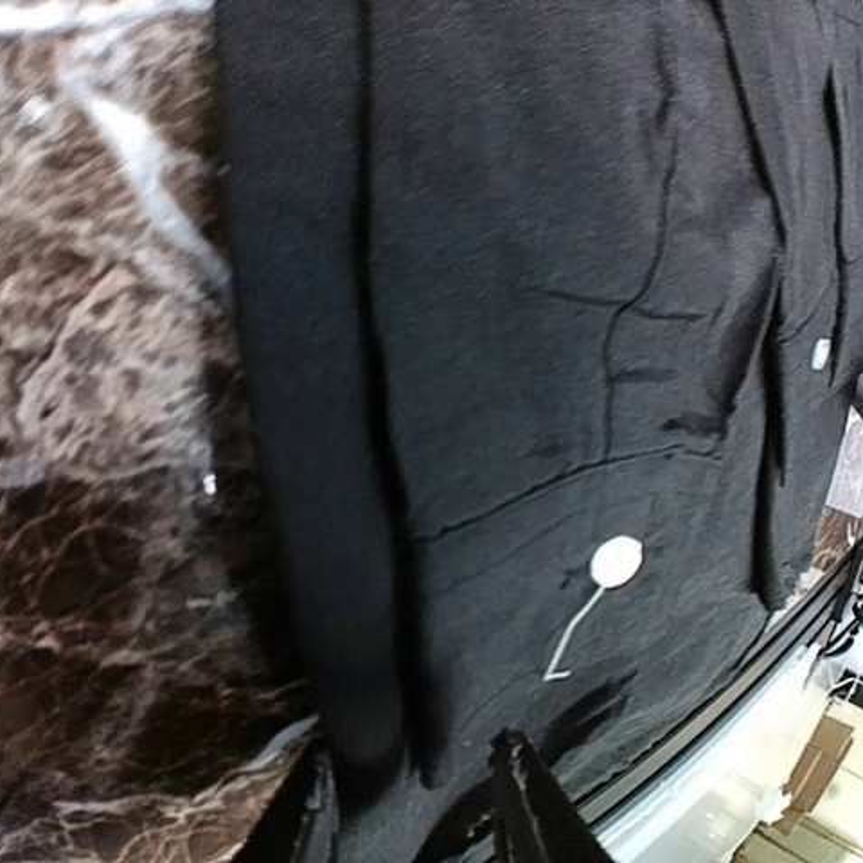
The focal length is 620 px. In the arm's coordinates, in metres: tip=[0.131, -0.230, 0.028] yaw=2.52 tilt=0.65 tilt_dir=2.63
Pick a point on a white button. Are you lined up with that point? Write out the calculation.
White button: pixel (617, 561)
Where the gripper would land if lowered vertically: (383, 727)
Error right in the image ≈ 0.059 m
Error up in the image ≈ 0.013 m
Image right, in the arm's axes = (cos(yaw), sin(yaw)) = (cos(2.52), sin(2.52)) = (-0.813, 0.582)
Image up, in the arm's axes = (-sin(yaw), cos(yaw)) = (-0.582, -0.813)
Move = error right × image right + error up × image up = 0.059 × (-0.813, 0.582) + 0.013 × (-0.582, -0.813) = (-0.056, 0.024) m
Goal = tip + move = (0.131, -0.230) + (-0.056, 0.024) = (0.075, -0.206) m
Distance to move = √((-0.056)² + 0.024²) = 0.061 m
Lined up (within 0.02 m)? 0.061 ≥ 0.02, so no
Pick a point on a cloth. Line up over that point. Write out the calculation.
Cloth: pixel (572, 220)
Where the gripper would land if lowered vertically: (383, 727)
Error right in the image ≈ 0.039 m
Error up in the image ≈ 0.082 m
Image right, in the arm's axes = (cos(yaw), sin(yaw)) = (cos(2.52), sin(2.52)) = (-0.813, 0.582)
Image up, in the arm's axes = (-sin(yaw), cos(yaw)) = (-0.582, -0.813)
Move = error right × image right + error up × image up = 0.039 × (-0.813, 0.582) + 0.082 × (-0.582, -0.813) = (-0.079, -0.044) m
Goal = tip + move = (0.131, -0.230) + (-0.079, -0.044) = (0.052, -0.274) m
Distance to move = √((-0.079)² + (-0.044)²) = 0.090 m
Lined up already (within 0.02 m)? 0.090 ≥ 0.02, so no
